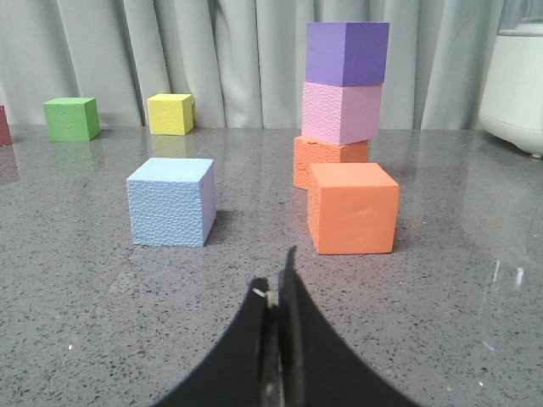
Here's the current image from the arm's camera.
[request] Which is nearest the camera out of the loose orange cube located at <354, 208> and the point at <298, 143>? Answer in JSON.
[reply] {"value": "loose orange cube located at <354, 208>"}
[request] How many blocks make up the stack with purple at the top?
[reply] Three blocks
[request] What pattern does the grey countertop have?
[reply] Fine speckles
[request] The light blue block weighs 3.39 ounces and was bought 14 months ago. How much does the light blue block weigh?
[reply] The light blue block weighs 3.39 ounces.
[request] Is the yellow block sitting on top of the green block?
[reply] No, the yellow block is not on top of the green block.
